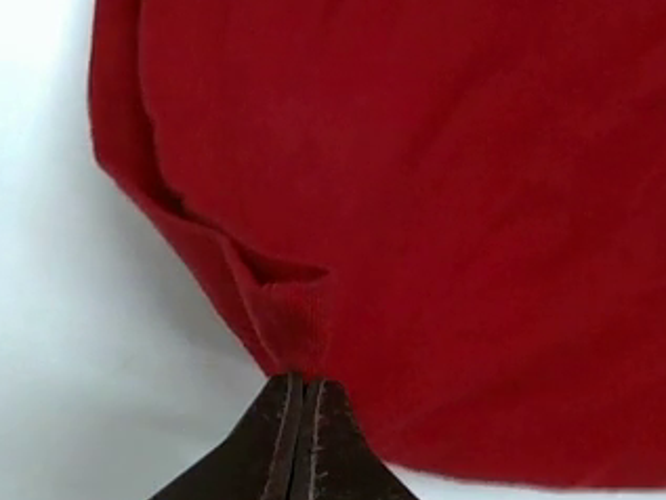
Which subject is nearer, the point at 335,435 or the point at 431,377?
the point at 335,435

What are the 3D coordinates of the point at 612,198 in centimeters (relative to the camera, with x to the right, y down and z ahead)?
(8.7, -1.6, 25.8)

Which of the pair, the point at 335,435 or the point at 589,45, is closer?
the point at 335,435

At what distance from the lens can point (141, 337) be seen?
0.252m

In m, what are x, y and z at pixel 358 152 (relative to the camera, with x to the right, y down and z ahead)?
(0.007, -0.029, 0.248)

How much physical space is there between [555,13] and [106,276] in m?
0.158

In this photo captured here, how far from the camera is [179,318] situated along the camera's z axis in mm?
253

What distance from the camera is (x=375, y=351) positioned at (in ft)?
0.802

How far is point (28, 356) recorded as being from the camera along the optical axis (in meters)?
0.249

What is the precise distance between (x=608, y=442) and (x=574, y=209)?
0.075 metres

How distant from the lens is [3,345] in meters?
0.248

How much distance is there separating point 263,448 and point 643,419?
0.629 feet

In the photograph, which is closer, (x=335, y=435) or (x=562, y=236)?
(x=335, y=435)

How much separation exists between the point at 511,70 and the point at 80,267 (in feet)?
0.470

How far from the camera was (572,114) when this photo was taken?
255mm

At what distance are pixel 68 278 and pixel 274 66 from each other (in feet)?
0.290

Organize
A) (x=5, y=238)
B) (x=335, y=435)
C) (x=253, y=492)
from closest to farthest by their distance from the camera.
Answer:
(x=253, y=492), (x=335, y=435), (x=5, y=238)

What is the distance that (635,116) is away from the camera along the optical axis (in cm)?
25.8

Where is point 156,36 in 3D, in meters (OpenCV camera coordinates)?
(-0.050, -0.060, 0.238)

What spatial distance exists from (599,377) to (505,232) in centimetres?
5.6

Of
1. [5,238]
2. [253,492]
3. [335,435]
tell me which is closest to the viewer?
[253,492]

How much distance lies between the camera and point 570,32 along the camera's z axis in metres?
0.255

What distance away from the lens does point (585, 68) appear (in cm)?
25.6
